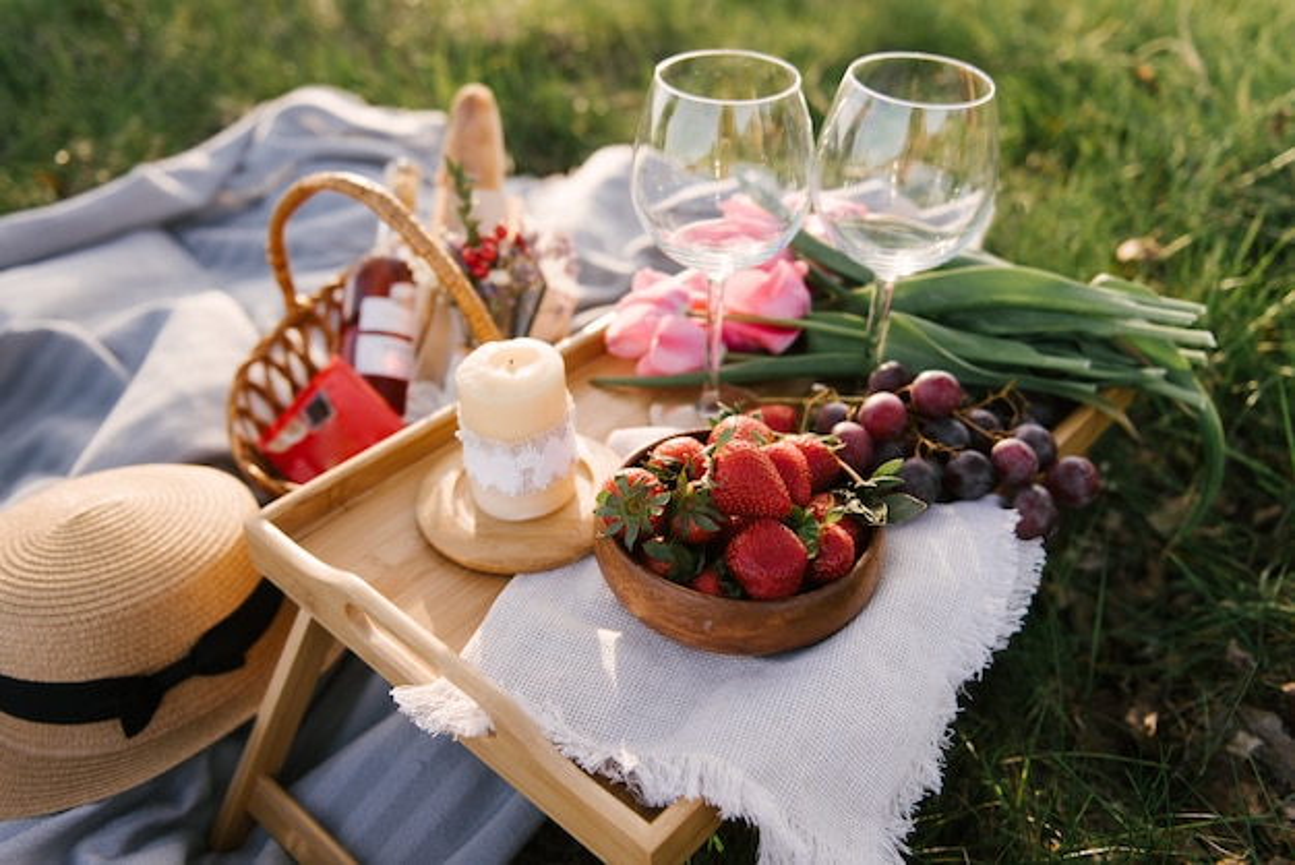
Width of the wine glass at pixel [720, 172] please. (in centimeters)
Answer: 9.4 cm
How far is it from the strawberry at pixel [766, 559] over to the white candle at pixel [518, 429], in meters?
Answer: 0.160 m
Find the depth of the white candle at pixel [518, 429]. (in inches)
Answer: 32.3 in
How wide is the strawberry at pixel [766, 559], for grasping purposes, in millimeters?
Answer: 36 mm
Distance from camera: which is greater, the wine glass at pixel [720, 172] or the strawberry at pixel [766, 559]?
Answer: the wine glass
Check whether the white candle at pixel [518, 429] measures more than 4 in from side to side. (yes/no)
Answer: no
